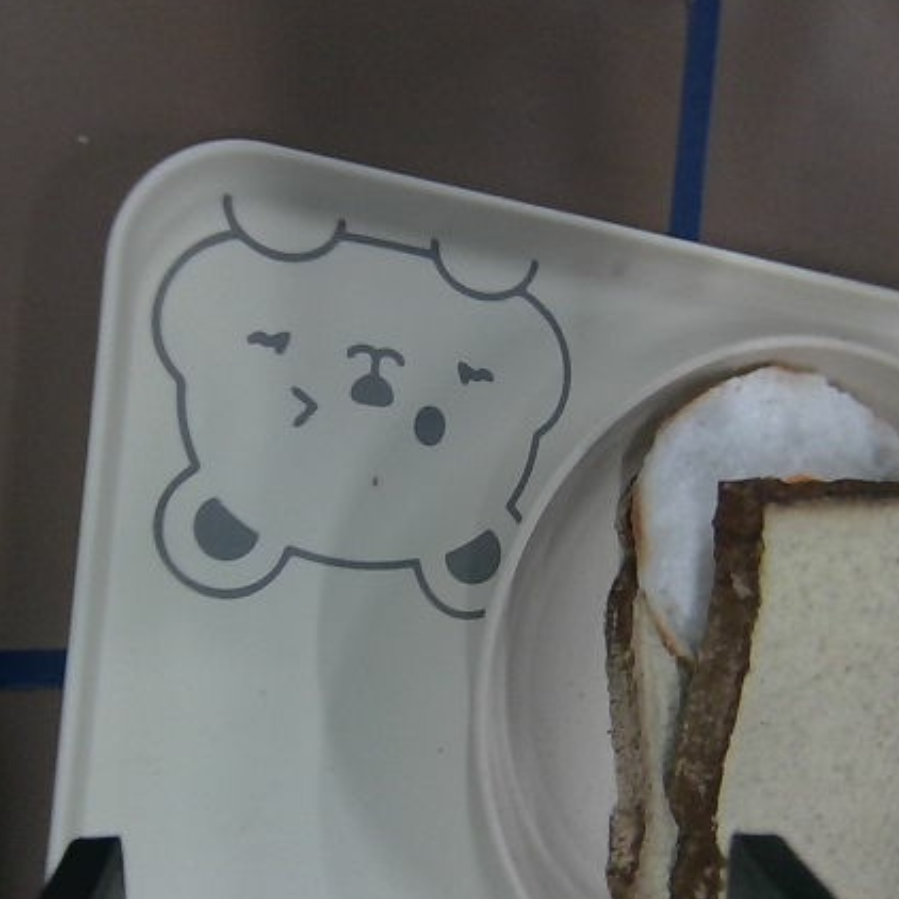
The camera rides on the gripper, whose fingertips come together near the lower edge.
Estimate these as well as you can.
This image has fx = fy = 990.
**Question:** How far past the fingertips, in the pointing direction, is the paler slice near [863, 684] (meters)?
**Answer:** 0.10 m

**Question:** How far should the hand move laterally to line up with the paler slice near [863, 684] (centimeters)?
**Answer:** 13 cm to the right

